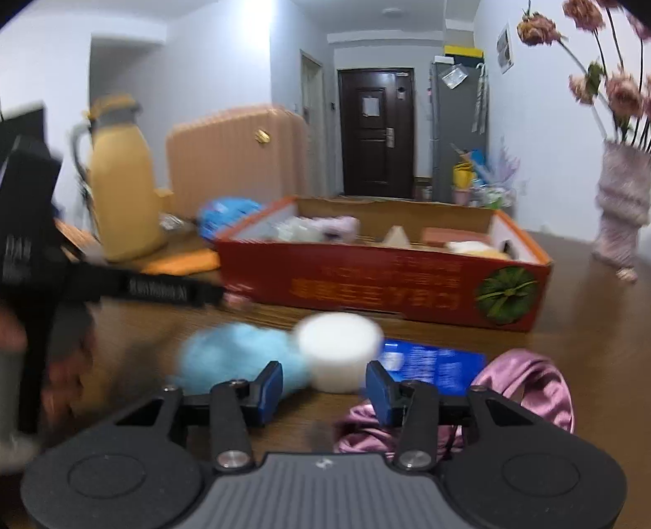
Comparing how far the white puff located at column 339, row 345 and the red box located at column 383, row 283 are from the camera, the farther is the red box.
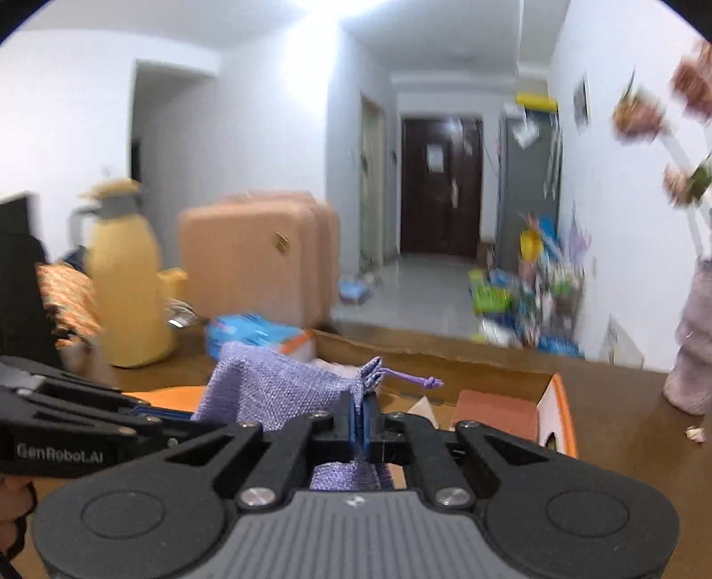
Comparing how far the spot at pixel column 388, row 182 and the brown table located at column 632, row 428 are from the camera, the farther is the spot at pixel column 388, row 182.
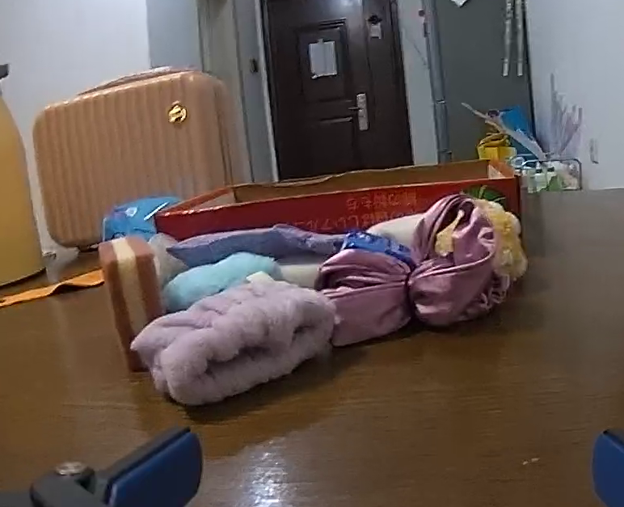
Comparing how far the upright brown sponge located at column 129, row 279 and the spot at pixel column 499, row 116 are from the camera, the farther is the spot at pixel column 499, row 116.
